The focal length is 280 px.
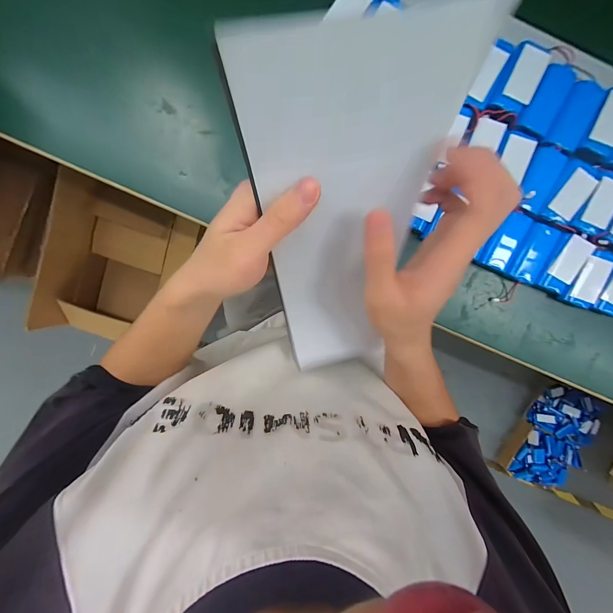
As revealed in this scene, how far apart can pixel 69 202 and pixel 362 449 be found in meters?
0.821

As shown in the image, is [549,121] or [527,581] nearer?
[527,581]

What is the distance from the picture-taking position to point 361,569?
157 mm

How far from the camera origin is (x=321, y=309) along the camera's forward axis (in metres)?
0.286

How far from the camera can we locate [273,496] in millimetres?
182

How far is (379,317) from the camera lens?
221mm

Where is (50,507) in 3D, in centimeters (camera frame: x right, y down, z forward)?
(-15.0, 11.8, 16.3)

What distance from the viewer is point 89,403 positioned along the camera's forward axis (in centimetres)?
27.0

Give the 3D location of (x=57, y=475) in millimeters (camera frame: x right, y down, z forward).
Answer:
(-166, 113, 187)

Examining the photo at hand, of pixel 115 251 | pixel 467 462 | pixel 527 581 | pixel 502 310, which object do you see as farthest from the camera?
pixel 115 251

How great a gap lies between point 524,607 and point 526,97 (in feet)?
1.461

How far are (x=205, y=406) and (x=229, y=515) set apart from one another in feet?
0.316

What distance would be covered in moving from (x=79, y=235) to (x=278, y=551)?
2.772 ft

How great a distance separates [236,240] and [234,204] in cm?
2.5

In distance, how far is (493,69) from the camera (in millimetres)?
296

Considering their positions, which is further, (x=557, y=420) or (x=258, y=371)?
(x=557, y=420)

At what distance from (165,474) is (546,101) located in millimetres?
499

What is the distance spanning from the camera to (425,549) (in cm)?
17.9

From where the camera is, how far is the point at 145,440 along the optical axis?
0.213m

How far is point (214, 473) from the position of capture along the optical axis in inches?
7.58

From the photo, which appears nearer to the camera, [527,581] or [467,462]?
[527,581]

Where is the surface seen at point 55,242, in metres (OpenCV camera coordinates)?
(-0.594, -0.152, 0.659)

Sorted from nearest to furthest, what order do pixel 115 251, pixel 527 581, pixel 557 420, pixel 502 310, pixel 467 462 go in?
pixel 527 581, pixel 467 462, pixel 502 310, pixel 115 251, pixel 557 420
